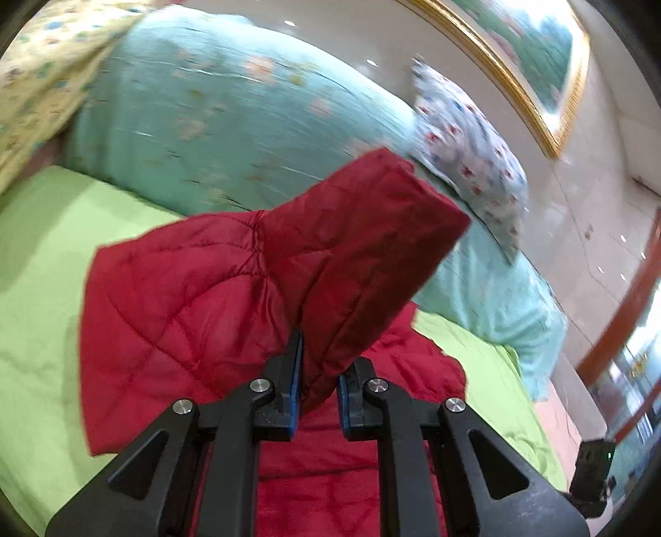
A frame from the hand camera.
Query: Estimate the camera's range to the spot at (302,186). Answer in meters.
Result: The depth is 0.391 metres.
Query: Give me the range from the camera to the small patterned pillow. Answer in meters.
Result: Approximately 0.412 metres.
